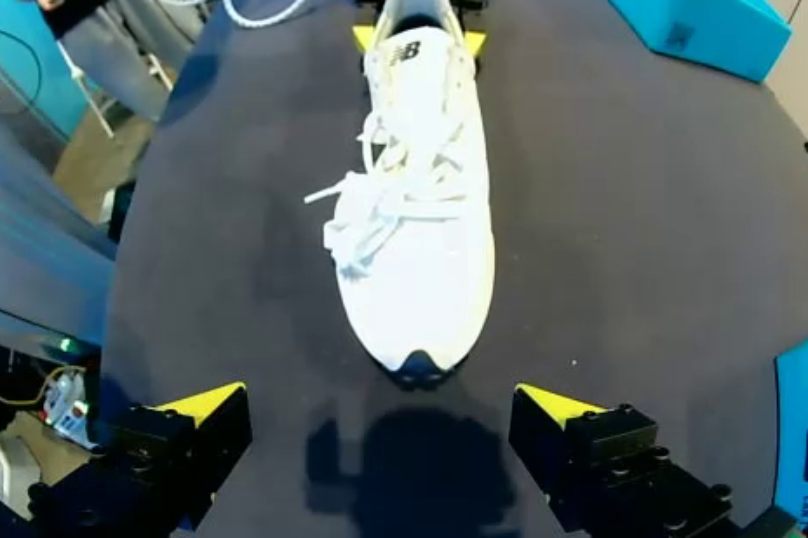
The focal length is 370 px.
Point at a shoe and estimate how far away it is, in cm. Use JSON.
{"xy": [410, 230], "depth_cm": 19.2}
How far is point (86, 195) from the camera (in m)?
1.39
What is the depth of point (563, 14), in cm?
37.1
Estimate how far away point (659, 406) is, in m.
0.20
